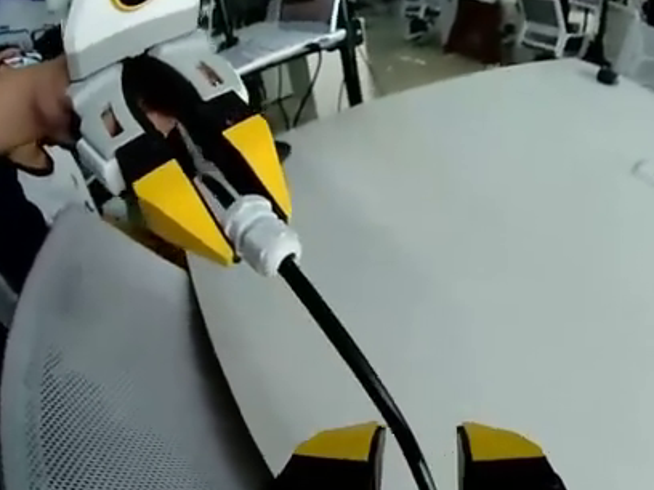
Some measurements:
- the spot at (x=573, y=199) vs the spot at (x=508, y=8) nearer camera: The spot at (x=573, y=199).
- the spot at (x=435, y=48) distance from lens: 3375mm.
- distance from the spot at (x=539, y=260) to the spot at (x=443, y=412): 173mm.
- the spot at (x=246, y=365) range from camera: 270mm.
